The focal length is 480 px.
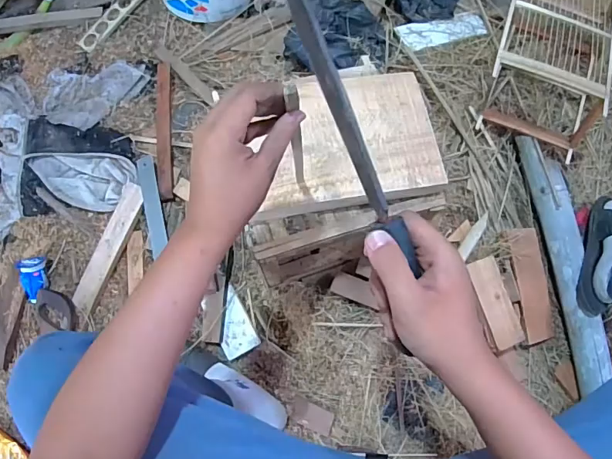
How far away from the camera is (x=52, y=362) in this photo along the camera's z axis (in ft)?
1.26

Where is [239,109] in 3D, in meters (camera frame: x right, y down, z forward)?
(-0.054, -0.098, 0.374)

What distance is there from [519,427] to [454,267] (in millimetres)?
135

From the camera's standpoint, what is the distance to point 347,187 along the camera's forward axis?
647 millimetres

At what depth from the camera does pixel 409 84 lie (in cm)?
69.8

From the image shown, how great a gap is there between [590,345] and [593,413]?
42.7 cm

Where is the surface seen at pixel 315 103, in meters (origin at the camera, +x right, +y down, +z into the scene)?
(0.013, -0.189, 0.692)

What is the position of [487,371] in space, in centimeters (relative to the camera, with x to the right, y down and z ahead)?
(13.6, 10.4, 32.4)

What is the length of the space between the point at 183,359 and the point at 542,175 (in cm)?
79.2

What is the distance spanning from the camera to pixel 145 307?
1.192 feet

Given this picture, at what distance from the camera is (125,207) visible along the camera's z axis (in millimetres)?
919

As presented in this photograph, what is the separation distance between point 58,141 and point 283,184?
22.70 inches

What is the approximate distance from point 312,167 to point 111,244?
1.578 feet

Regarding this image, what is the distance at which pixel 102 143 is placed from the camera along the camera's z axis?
3.054 feet

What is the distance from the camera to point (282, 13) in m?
1.02

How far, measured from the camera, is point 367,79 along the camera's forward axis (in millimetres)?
703

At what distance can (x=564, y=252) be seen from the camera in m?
0.85
